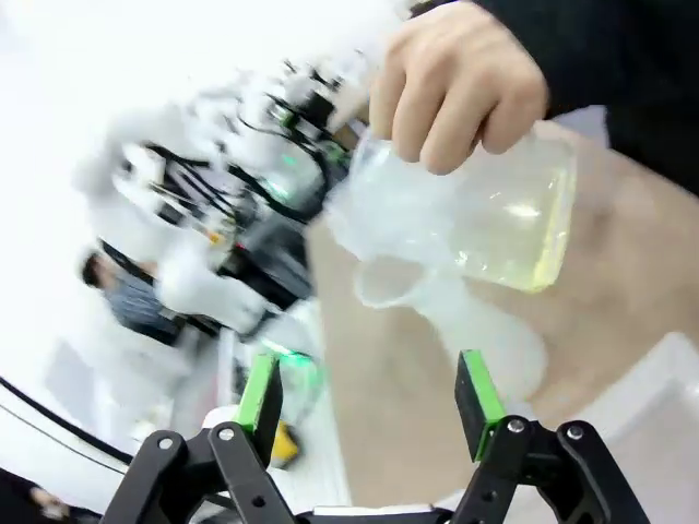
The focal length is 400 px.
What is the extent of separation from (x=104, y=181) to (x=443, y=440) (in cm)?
79.4

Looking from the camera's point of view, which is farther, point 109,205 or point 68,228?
point 68,228

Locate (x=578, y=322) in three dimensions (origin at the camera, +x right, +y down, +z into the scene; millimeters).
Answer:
(259, 64, 400)

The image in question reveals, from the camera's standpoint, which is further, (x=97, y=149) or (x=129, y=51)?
(x=129, y=51)

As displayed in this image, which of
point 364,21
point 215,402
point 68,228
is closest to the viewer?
point 215,402

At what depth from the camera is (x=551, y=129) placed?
649 mm

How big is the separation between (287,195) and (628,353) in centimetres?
173.6

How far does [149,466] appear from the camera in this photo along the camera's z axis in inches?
3.08

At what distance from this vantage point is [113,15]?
2950mm

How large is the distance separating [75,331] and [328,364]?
91.23 inches

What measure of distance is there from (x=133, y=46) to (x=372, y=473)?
4469 mm

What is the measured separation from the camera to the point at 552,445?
0.293 ft

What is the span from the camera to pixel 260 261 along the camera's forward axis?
212.7 centimetres

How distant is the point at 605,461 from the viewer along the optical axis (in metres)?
0.07

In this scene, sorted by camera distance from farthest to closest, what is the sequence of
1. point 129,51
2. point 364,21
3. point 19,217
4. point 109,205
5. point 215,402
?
point 364,21 → point 129,51 → point 19,217 → point 215,402 → point 109,205

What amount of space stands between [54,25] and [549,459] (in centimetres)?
491.8

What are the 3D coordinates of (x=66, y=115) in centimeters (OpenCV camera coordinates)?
(-304.9, -161.2, 317.6)

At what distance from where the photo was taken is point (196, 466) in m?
0.09

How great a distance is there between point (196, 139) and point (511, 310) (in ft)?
2.33

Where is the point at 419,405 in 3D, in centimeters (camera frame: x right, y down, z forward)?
(8.6, 17.9, 48.4)

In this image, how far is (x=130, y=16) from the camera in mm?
3040

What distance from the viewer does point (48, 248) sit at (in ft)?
7.45

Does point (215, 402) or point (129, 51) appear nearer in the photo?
point (215, 402)
